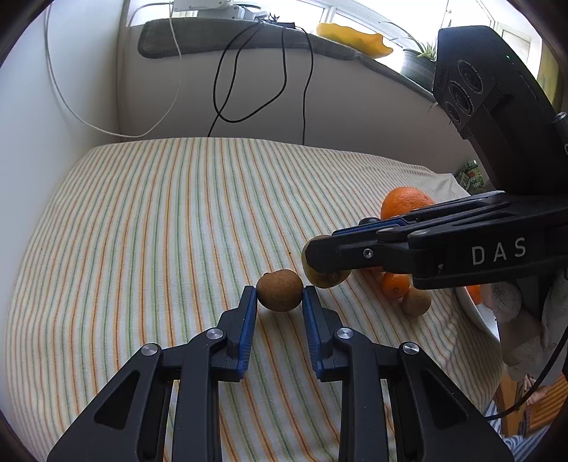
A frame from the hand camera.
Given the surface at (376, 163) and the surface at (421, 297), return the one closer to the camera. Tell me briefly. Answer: I'd say the surface at (421, 297).
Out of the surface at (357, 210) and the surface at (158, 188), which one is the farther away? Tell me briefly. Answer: The surface at (357, 210), it's more distant.
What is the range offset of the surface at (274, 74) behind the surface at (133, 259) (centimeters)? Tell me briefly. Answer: The surface at (274, 74) sits 19.4 cm further back.
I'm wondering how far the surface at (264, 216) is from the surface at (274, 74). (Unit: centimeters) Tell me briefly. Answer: 31.2 cm
